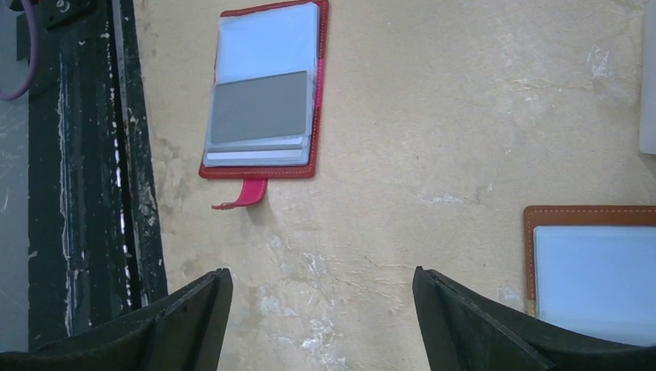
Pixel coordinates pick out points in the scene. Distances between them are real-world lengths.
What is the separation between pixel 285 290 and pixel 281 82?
0.540 ft

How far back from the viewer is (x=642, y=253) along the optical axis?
0.21 m

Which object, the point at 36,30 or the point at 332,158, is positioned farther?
the point at 36,30

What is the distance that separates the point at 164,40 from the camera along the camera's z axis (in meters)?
0.39

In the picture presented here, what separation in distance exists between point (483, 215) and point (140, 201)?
290mm

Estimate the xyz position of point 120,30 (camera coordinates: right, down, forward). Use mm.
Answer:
(-222, -166, 410)

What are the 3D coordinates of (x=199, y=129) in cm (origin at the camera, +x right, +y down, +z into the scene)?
(-11.6, -5.0, 34.5)

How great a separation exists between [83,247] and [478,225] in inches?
13.35

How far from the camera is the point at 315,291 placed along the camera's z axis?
27.6cm

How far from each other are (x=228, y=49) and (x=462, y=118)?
0.21 m

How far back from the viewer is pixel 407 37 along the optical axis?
11.86 inches

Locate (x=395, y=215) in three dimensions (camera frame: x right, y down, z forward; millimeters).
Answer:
(48, 22, 271)

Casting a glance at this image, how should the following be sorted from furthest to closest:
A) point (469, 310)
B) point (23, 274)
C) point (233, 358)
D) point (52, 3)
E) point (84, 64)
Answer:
point (52, 3) > point (84, 64) > point (23, 274) > point (233, 358) > point (469, 310)

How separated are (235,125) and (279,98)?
0.04 m

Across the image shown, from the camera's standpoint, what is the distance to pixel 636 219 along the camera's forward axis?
0.724ft

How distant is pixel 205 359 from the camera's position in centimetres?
10.5

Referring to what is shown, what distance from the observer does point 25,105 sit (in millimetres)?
418

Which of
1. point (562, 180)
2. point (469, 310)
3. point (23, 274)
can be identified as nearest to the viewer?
point (469, 310)

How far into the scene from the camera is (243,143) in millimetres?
312

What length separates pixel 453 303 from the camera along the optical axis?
10.2 centimetres

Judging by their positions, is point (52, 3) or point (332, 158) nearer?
point (332, 158)

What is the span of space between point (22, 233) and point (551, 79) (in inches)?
18.96

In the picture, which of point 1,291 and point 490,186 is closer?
point 490,186
